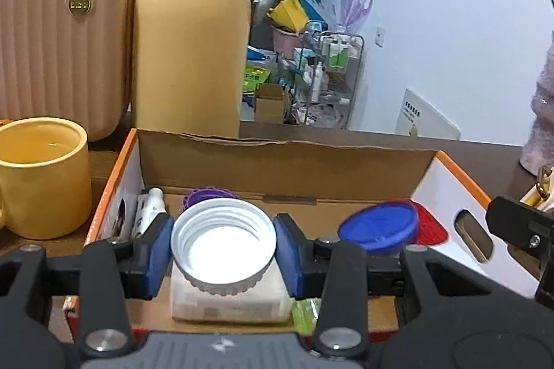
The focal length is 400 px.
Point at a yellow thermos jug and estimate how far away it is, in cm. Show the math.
Position in the image: (192, 20)
Edges: (135, 2), (250, 22)
Size in pixels = sqrt((250 - 135)^2 + (22 - 2)^2) = 117 px
Real size ≈ 13.2 cm
Depth = focal length * real size / size in pixels = 400 * 13.2 / 117 = 45.1 cm
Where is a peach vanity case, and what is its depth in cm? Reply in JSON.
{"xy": [13, 41], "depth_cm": 40.0}
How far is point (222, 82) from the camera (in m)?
0.45
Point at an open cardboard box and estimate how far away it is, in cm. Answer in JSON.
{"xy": [280, 156], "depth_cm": 38.8}
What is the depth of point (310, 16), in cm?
242.8
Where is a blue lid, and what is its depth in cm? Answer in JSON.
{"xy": [379, 229], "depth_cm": 27.9}
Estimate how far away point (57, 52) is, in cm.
41.0
